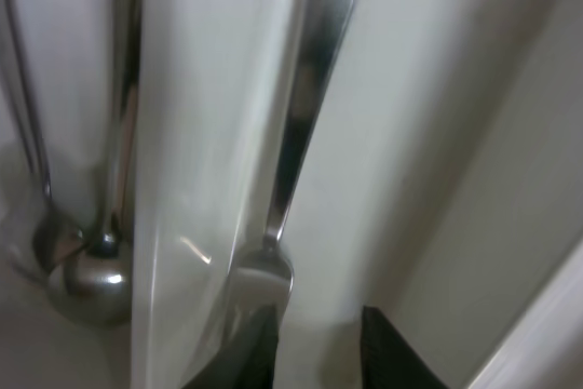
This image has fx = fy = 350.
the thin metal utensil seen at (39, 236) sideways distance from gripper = 0.109 m left.
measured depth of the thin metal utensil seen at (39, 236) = 0.137 m.
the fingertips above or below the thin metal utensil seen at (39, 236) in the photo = Below.
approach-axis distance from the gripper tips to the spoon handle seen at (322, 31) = 0.042 m.
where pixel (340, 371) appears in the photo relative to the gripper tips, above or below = Below.
